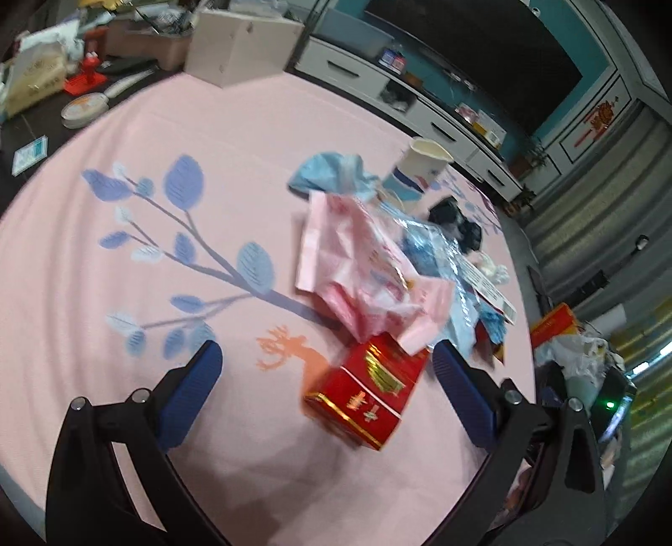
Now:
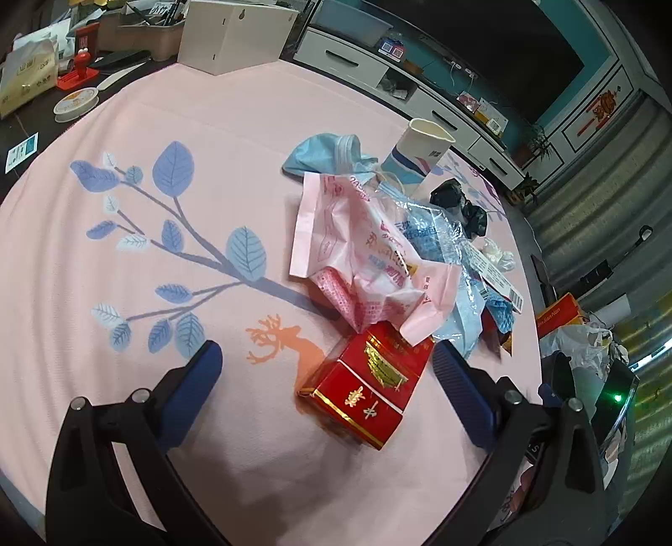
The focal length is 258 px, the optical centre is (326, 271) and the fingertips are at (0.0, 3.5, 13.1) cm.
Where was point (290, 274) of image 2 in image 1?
[297, 287]
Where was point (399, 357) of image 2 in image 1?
[397, 365]
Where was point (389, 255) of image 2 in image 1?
[390, 271]
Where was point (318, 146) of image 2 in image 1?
[324, 165]
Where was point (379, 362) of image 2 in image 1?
[378, 369]
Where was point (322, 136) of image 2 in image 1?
[327, 155]
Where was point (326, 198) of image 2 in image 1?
[331, 216]
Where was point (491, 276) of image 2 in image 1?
[485, 289]
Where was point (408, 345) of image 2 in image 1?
[406, 354]
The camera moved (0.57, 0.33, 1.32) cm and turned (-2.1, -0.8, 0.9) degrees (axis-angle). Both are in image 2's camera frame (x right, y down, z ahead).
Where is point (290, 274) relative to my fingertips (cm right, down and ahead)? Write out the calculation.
Same point in image 1: (297, 287)
Lens distortion: small
Corrected for the turn = (297, 287) rotated by (2.1, 0.8, -0.9) degrees = (301, 278)
Shift in x = 301 − 290 = 11 px
Pixels from centre = 301 − 326 = -25 px
Depth = (focal length × move right − pixels from centre × move ahead) / shift = (258 × 0.57 − (-25) × 1.32) / 11 = (147.06 − (-33)) / 11 = 180.06 / 11 = 16.4 cm
Right of the camera = (x − centre x) × depth / focal length = (290 − 326) × 16.4 / 258 = -2.3 cm
Down from the camera = (y − centre y) × depth / focal length = (274 − 271) × 16.4 / 258 = 0.2 cm
From the fingertips = (right, down, depth) − fingertips = (-2.3, 0.2, 16.4) − (0.0, 3.5, 13.1) = (-2.3, -3.3, 3.3) cm
Between the fingers? no
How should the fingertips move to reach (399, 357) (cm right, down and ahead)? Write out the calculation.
Same point in image 1: (397, 365)
Lens distortion: small
Corrected for the turn = (397, 365) rotated by (2.1, 0.8, -0.9) degrees = (401, 354)
Shift in y = 354 − 357 = -3 px, too small to triangulate
Estimated depth ≈ 15.6 cm
Right of the camera ≈ 4.7 cm
Down from the camera ≈ 5.6 cm
From the fingertips = (right, down, depth) − fingertips = (4.7, 5.6, 15.6) − (0.0, 3.5, 13.1) = (4.7, 2.1, 2.5) cm
Between the fingers? no
